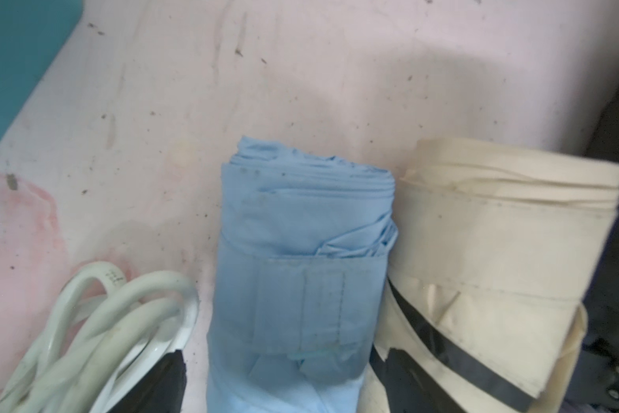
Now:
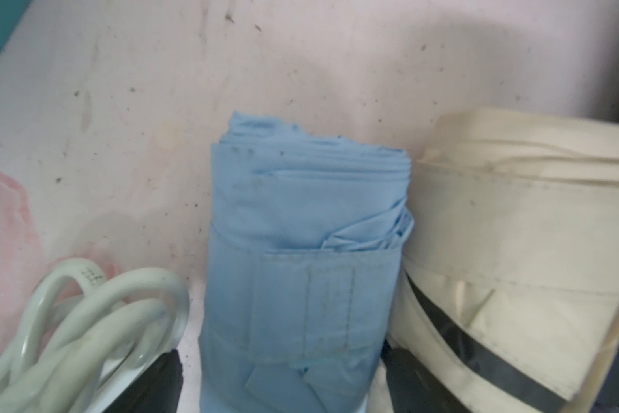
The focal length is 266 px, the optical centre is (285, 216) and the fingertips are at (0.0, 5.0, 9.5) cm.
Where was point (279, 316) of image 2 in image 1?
[279, 311]
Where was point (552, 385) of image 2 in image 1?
[516, 381]
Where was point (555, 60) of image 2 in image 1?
[528, 89]
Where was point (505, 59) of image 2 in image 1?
[482, 88]
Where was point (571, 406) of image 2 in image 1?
[540, 403]
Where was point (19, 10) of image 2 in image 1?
[58, 46]
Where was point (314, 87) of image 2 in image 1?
[313, 112]
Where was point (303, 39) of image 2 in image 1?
[303, 70]
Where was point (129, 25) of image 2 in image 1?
[152, 58]
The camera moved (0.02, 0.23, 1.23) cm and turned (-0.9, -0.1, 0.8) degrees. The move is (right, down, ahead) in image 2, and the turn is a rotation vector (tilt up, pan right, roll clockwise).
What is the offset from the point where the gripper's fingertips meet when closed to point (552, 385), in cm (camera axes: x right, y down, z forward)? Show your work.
In image 1: (516, 381)
Lens distortion: small
Without the rotation = (516, 381) rotated by (0.9, 0.1, -0.8) degrees = (517, 372)
Disparity in x = 517 - 552 = -35 px
Pixels from centre = 517 - 285 = 232 px
Depth = (focal length * move right - pixels from centre * move ahead) / disparity = (266 * 0.02 - 232 * 1.23) / (-35) = (5.32 - 285.36) / (-35) = -280.04 / (-35) = 8.0 cm
Right of the camera: about 8.1 cm
Down from the camera: about 4.8 cm
Offset = (right, down, depth) - fingertips = (8.1, 4.8, 8.0) - (0.0, 5.0, 9.5) = (8.1, -0.2, -1.5) cm
Between the fingers? no
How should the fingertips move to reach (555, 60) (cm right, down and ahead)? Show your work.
In image 1: (528, 89)
Lens distortion: small
Without the rotation = (528, 89) rotated by (0.9, 0.1, -0.8) degrees = (529, 80)
Disparity in x = 529 - 555 = -26 px
Pixels from centre = 529 - 285 = 244 px
Depth = (focal length * move right - pixels from centre * move ahead) / disparity = (266 * 0.02 - 244 * 1.23) / (-26) = (5.32 - 300.12) / (-26) = -294.8 / (-26) = 11.3 cm
Right of the camera: about 11.5 cm
Down from the camera: about -6.2 cm
Offset = (right, down, depth) - fingertips = (11.5, -6.2, 11.3) - (0.0, 5.0, 9.5) = (11.5, -11.2, 1.8) cm
Between the fingers? no
